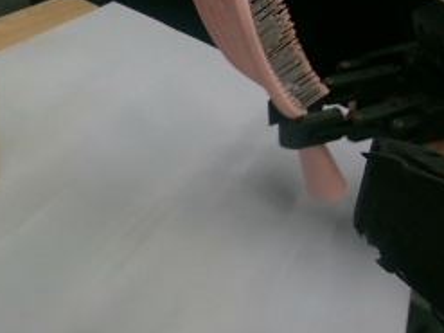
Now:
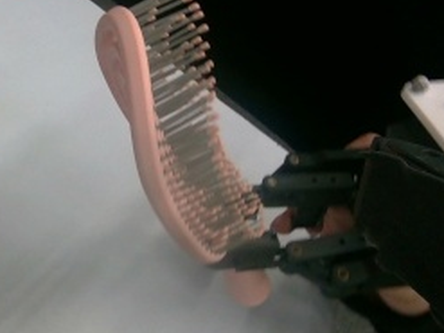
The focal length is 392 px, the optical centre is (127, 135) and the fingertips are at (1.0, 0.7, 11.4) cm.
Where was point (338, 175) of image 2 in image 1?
[384, 67]
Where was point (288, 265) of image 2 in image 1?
[354, 130]
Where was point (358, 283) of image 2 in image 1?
[412, 126]
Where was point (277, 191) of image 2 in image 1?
[335, 86]
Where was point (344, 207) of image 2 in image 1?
[396, 92]
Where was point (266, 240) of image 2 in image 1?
[332, 114]
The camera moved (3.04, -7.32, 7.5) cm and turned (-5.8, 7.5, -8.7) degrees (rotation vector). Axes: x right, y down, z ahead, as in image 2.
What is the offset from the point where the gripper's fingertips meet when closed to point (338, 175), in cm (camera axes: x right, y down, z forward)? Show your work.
Match in image 1: (384, 67)
Lens distortion: small
Corrected for the turn = (384, 67) rotated by (5.8, -7.5, 8.7) degrees = (329, 66)
Shift in y = 66 − 175 = -109 px
Pixels from centre = 66 − 135 = -69 px
Depth = (focal length × move down − pixels from centre × move ahead) / shift = (392 × (-7.32) − (-69) × 7.5) / (-109) = (-2869.44 − (-517.5)) / (-109) = -2351.94 / (-109) = 21.6 cm
Right of the camera = (x − centre x) × depth / focal length = (338 − 127) × 21.6 / 392 = 11.6 cm
Down from the camera = (y − centre y) × depth / focal length = (175 − 135) × 21.6 / 392 = 2.2 cm
From the fingertips = (right, down, depth) − fingertips = (11.6, 2.2, 21.6) − (1.0, 0.7, 11.4) = (10.6, 1.5, 10.2) cm
Would closing now pinch that exact spot? no
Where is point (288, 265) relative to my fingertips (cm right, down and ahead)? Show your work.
Match in image 1: (354, 130)
Lens distortion: small
Corrected for the turn = (354, 130) rotated by (5.8, -7.5, 8.7) degrees = (292, 120)
Shift in y = 120 − 265 = -145 px
Pixels from centre = 120 − 135 = -15 px
Depth = (focal length × move down − pixels from centre × move ahead) / shift = (392 × (-7.32) − (-15) × 7.5) / (-145) = (-2869.44 − (-112.5)) / (-145) = -2756.94 / (-145) = 19.0 cm
Right of the camera = (x − centre x) × depth / focal length = (288 − 127) × 19.0 / 392 = 7.8 cm
Down from the camera = (y − centre y) × depth / focal length = (265 − 135) × 19.0 / 392 = 6.3 cm
From the fingertips = (right, down, depth) − fingertips = (7.8, 6.3, 19.0) − (1.0, 0.7, 11.4) = (6.8, 5.6, 7.6) cm
Would closing now pinch that exact spot? no
